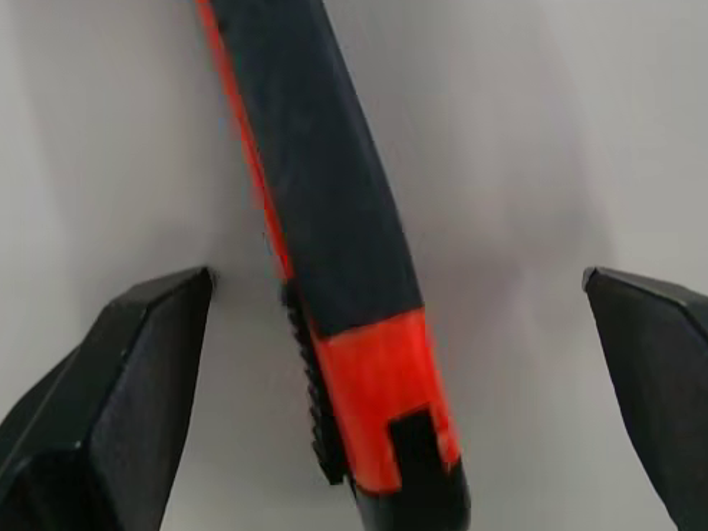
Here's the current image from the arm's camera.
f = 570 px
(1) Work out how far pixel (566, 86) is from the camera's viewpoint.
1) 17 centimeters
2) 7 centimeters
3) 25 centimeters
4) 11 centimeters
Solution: 4)
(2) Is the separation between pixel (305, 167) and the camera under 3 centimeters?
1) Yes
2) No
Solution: 2)
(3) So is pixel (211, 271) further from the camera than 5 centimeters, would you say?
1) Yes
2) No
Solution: 1)
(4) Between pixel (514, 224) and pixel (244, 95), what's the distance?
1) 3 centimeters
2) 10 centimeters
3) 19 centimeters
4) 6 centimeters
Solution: 4)
